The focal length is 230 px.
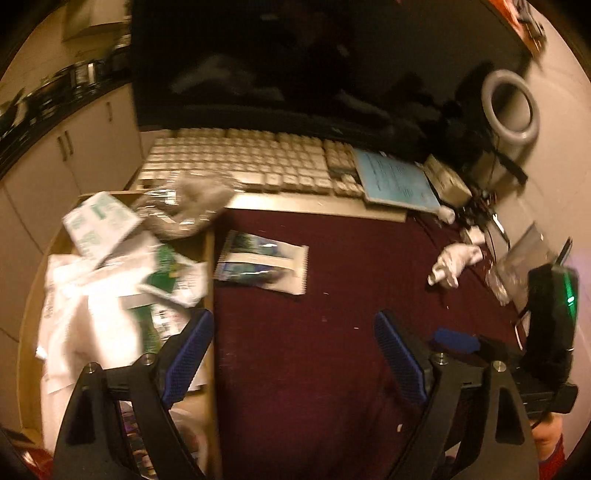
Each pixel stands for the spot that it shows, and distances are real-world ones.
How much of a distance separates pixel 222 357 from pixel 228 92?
0.356m

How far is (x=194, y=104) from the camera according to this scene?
285 millimetres

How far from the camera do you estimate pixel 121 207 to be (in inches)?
7.12

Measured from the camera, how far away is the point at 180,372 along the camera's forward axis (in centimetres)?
6.8

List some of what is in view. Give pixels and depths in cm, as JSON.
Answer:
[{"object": "dark red tabletop", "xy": [296, 369], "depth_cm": 18.0}, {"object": "keyboard", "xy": [251, 163], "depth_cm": 31.3}, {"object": "blue booklet", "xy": [395, 181], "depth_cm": 36.0}, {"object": "wooden tray", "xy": [209, 254], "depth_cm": 19.7}]

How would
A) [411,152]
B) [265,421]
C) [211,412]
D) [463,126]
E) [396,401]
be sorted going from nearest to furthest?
[211,412]
[265,421]
[396,401]
[463,126]
[411,152]

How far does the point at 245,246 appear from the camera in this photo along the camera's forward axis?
243mm

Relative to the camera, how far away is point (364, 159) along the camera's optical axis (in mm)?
361

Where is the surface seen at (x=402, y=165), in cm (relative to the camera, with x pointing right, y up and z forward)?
(21.3, 16.2, 38.9)

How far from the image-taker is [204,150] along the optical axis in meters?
0.302

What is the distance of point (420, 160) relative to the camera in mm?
410

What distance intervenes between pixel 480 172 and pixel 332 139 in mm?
360

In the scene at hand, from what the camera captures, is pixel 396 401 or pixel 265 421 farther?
pixel 396 401

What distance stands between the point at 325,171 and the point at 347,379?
11.50 inches

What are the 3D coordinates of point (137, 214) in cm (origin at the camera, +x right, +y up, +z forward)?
(-15.4, 3.3, 18.2)

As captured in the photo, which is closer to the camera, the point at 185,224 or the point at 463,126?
the point at 185,224

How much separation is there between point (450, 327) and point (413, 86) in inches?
15.33

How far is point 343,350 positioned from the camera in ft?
0.656
